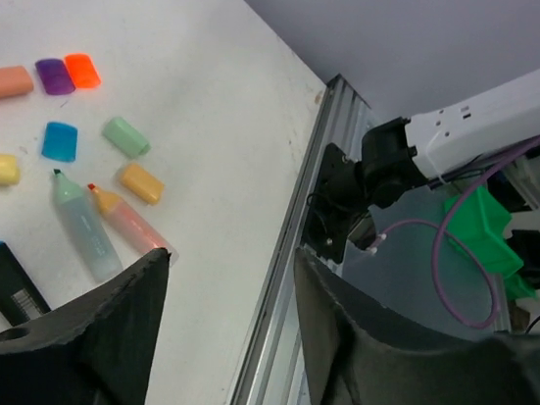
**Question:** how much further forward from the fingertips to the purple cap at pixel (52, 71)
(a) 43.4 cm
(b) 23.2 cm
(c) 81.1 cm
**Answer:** b

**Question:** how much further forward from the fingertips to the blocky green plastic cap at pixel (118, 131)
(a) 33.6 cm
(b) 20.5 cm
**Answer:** b

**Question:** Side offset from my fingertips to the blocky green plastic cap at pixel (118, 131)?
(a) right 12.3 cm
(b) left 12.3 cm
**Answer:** b

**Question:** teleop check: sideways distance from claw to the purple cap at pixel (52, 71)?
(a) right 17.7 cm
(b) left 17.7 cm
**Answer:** b

